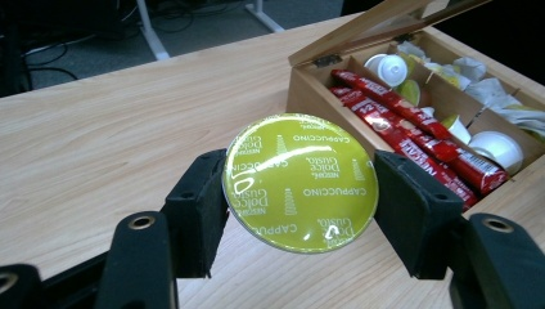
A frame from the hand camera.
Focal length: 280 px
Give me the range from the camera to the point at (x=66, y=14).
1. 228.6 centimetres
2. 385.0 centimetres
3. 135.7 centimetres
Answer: 3.
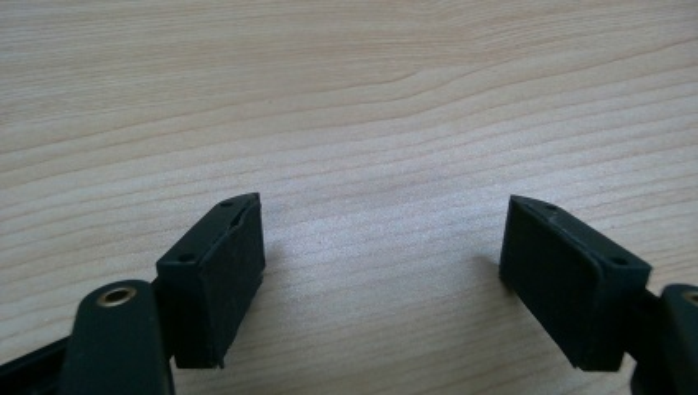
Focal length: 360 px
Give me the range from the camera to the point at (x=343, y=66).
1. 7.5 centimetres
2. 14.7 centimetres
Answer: 2.
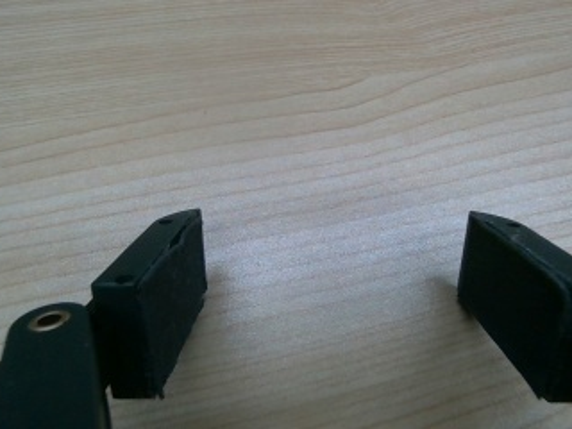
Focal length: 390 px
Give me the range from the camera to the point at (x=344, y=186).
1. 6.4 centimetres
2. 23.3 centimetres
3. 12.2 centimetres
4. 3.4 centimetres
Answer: 3.
